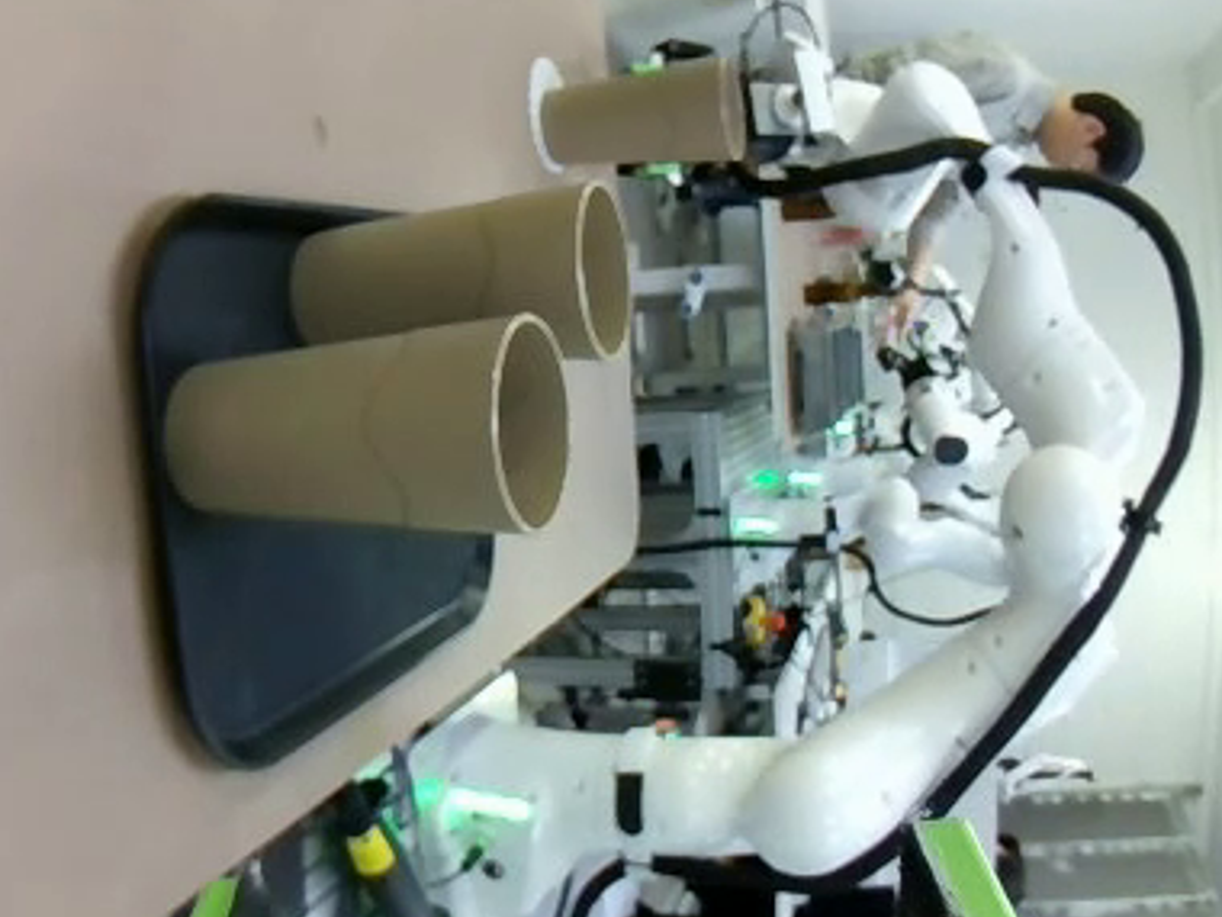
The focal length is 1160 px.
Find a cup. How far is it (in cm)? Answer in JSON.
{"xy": [545, 255], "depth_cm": 51.6}
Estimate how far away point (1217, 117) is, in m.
4.190
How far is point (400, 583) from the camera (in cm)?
69.4
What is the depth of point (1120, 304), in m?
4.377
